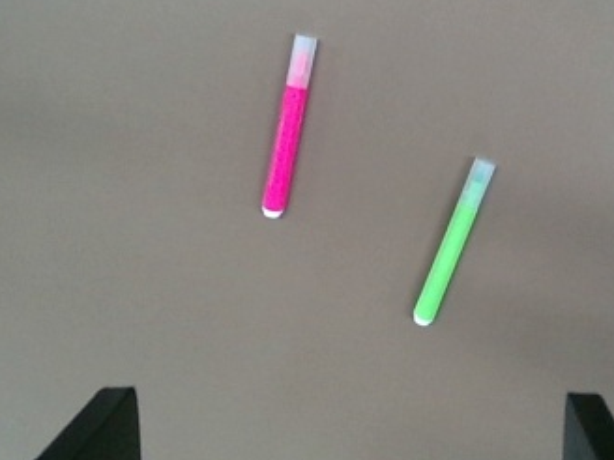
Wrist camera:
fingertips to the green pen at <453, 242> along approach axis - 36 cm.
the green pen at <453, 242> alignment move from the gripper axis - 5 cm to the right, 5 cm down.
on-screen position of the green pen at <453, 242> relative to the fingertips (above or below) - Above.
